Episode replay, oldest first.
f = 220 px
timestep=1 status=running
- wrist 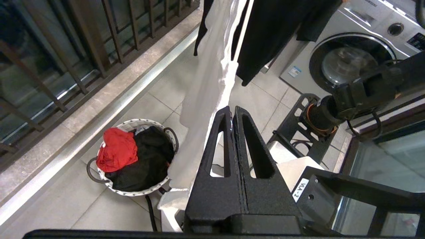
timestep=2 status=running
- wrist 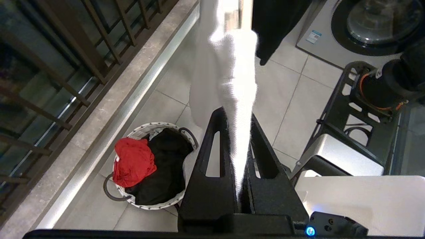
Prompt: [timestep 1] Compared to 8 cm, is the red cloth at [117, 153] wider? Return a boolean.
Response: True

